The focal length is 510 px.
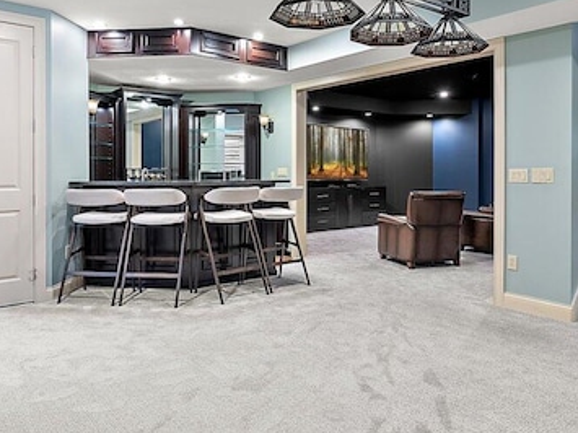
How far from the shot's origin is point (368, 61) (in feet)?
16.3

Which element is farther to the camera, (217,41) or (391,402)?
(217,41)

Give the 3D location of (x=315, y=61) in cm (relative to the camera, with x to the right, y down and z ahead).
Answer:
(27, -164, 519)

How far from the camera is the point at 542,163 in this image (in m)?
3.99

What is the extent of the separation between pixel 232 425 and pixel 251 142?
498cm

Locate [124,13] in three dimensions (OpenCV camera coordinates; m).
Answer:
(-1.47, -1.81, 4.33)

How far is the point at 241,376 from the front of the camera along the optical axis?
2809mm

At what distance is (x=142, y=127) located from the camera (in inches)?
271

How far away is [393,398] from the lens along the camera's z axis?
101 inches

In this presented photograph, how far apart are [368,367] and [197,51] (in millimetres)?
3418

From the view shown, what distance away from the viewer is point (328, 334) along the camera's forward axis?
3.55 meters

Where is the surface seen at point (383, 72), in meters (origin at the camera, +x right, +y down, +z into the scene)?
(0.98, -1.51, 5.19)

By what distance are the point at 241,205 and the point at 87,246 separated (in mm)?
1519

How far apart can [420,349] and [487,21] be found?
2.42 meters

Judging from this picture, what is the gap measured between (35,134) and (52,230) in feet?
2.77

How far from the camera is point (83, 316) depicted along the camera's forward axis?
12.9 feet

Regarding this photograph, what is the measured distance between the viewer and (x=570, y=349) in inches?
131

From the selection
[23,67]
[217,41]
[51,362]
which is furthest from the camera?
[217,41]

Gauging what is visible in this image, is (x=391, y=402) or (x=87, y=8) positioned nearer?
(x=391, y=402)

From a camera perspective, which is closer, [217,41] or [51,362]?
[51,362]

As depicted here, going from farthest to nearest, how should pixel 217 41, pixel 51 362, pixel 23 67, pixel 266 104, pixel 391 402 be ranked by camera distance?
pixel 266 104
pixel 217 41
pixel 23 67
pixel 51 362
pixel 391 402

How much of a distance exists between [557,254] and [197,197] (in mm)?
3062
